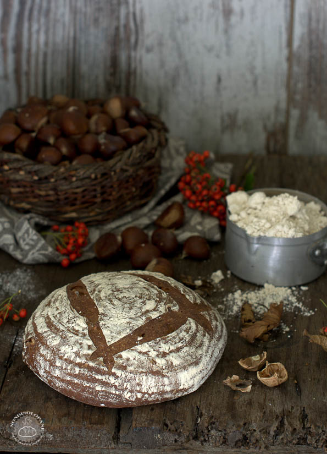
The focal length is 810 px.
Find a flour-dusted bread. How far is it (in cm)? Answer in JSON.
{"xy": [125, 340], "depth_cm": 75.4}
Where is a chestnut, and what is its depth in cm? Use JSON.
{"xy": [32, 117], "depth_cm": 97.6}
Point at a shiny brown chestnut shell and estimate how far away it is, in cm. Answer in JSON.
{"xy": [144, 255], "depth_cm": 91.0}
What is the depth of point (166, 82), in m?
1.18
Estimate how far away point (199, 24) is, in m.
1.13
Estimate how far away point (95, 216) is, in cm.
97.2
